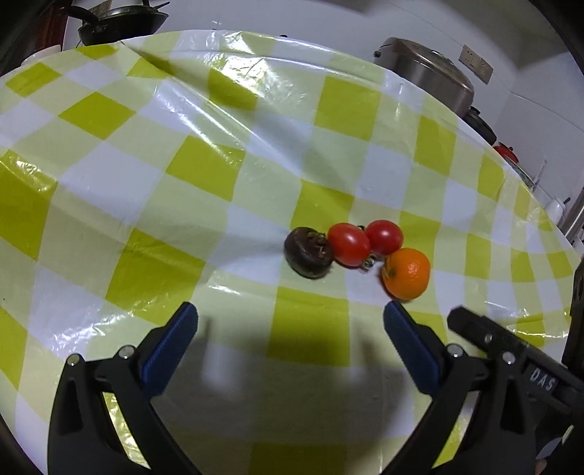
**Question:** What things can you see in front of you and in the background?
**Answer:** I can see a few small round fruits or tomatoes on a checked tablecloth, my black gripper fingers, and some cookware behind the table.

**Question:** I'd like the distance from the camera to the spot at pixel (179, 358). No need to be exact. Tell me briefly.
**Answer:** 80 millimeters from the camera.

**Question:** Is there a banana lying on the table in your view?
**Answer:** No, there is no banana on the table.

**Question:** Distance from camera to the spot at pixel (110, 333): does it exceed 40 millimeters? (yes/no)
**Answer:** Yes.

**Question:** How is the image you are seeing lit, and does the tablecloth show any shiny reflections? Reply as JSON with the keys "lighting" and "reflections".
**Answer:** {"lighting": "bright", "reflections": true}

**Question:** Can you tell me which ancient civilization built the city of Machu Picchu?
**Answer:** Machu Picchu was built by the Inca civilization.

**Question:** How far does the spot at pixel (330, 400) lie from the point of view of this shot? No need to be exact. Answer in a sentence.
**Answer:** Its depth is about 113 millimeters.

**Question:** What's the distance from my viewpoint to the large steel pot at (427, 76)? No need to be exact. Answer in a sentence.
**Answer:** The camera is 320 millimeters from the large steel pot at (427, 76).

